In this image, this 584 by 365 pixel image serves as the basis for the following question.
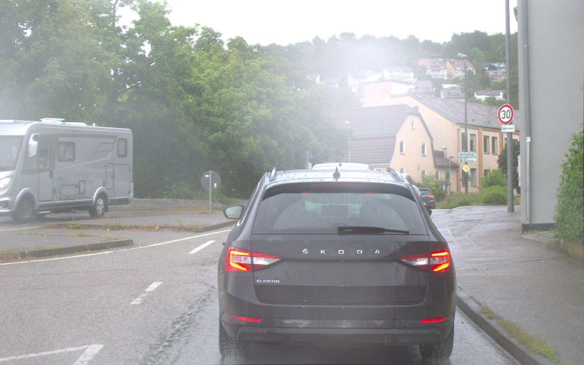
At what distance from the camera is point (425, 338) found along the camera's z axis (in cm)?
682

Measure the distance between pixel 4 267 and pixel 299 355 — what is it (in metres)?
8.62

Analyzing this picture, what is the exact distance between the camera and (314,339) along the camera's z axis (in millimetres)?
6678

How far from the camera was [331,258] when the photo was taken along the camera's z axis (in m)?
6.74

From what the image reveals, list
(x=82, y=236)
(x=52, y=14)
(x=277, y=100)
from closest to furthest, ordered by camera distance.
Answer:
(x=82, y=236) < (x=52, y=14) < (x=277, y=100)

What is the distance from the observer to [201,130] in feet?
150

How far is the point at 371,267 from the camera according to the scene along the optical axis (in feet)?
22.1

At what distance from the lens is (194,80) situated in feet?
141

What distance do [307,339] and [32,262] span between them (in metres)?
9.26

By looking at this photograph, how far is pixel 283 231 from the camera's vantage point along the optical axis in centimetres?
675

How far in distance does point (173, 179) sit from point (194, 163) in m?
1.46

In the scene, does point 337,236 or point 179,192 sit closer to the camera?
point 337,236

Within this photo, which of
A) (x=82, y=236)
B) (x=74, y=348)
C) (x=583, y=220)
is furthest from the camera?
(x=82, y=236)

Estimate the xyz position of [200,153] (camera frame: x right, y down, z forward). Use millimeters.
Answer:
(-3875, -1084, 45227)

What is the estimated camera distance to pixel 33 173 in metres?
26.0

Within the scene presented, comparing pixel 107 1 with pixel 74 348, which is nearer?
pixel 74 348

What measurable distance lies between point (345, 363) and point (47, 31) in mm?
28681

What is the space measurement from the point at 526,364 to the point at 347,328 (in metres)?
1.85

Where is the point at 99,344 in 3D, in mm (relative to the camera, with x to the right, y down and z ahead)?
(-1607, 1382, 8773)

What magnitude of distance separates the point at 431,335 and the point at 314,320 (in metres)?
0.75

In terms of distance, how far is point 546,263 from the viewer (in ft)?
49.1

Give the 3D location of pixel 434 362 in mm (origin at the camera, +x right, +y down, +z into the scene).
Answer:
(960, 1208, 6910)

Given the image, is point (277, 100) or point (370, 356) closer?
point (370, 356)
